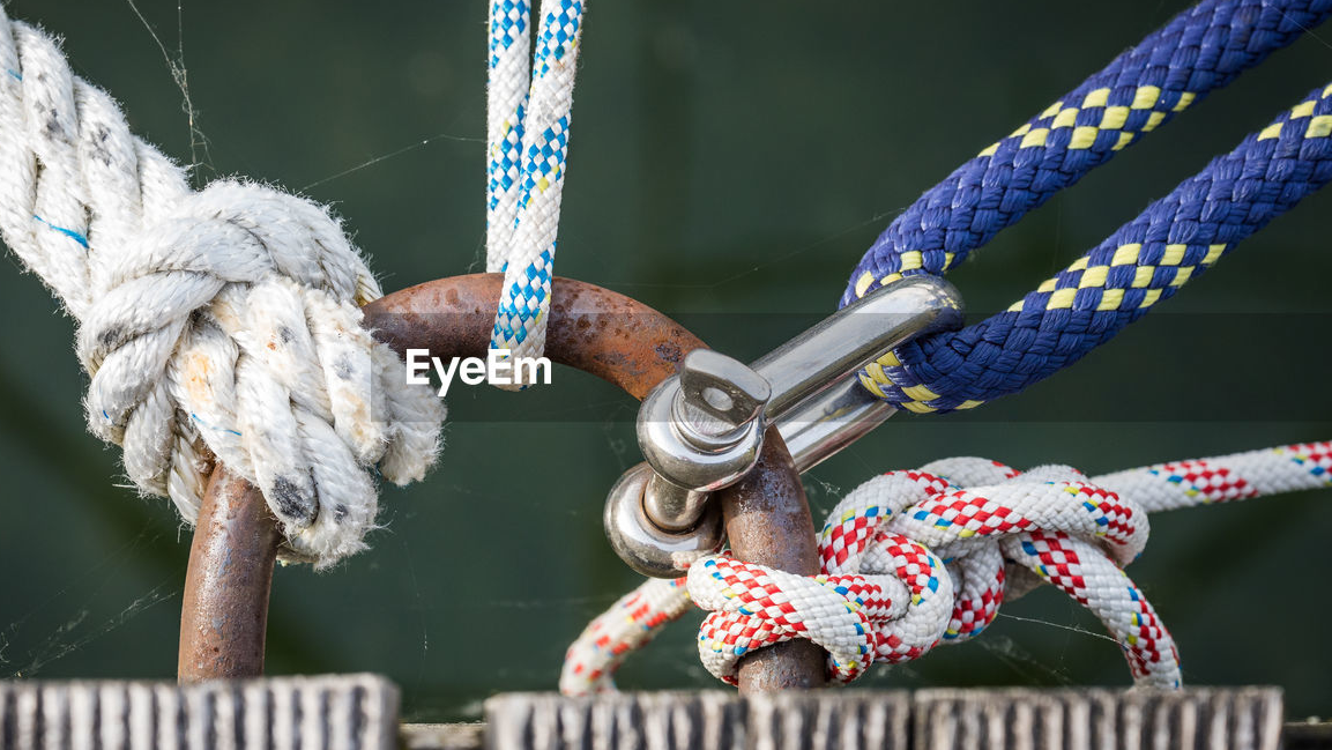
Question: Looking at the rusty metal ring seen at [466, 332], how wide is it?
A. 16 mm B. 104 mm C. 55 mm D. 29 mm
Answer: B

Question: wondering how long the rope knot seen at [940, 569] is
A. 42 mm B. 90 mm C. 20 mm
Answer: B

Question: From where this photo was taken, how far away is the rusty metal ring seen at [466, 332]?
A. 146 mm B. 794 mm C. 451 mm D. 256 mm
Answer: D

